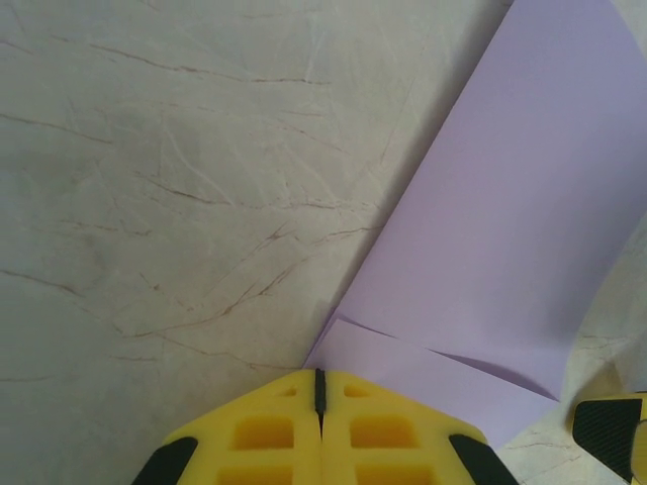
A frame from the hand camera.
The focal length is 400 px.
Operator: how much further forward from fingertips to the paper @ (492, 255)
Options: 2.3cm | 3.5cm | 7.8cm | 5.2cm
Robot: 3.5cm
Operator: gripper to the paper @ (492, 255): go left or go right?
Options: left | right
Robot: right
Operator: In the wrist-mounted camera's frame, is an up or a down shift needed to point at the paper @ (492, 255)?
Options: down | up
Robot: up
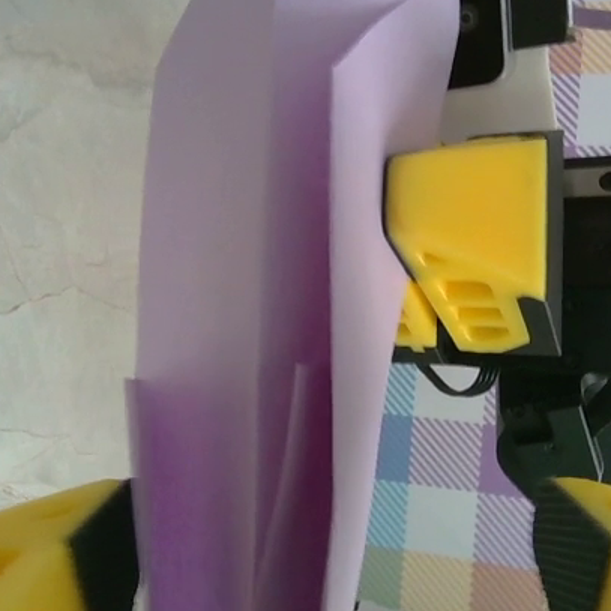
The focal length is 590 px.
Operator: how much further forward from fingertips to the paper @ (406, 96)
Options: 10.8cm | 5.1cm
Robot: 5.1cm
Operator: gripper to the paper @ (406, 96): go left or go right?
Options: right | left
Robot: right
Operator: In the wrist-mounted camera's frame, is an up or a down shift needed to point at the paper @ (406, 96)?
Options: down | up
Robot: up
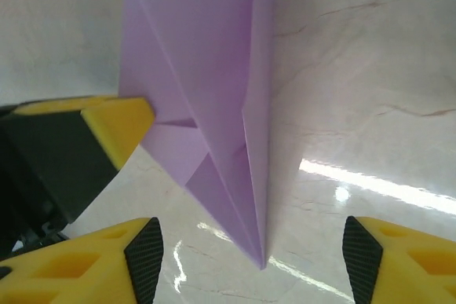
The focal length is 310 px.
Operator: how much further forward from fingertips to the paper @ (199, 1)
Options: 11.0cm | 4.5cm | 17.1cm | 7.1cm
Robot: 11.0cm
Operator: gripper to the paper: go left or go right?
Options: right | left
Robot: left
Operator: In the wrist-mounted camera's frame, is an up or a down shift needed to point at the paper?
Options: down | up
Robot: up
